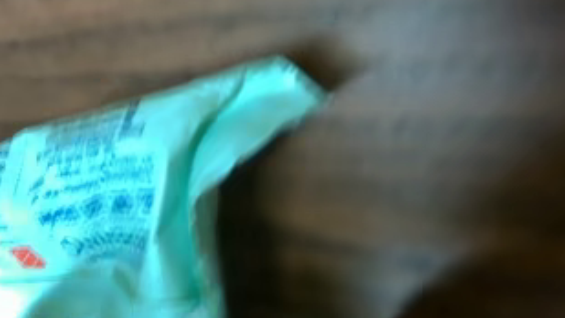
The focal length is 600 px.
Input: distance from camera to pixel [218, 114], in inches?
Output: Approximately 3.5 in.
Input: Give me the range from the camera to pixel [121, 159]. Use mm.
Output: Approximately 88 mm.
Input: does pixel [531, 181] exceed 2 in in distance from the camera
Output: Yes.
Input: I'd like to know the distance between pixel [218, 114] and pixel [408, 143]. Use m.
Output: Approximately 0.028 m.
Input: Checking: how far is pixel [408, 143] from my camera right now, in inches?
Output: Approximately 3.6 in.
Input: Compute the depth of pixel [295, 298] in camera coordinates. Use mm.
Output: Approximately 106 mm.
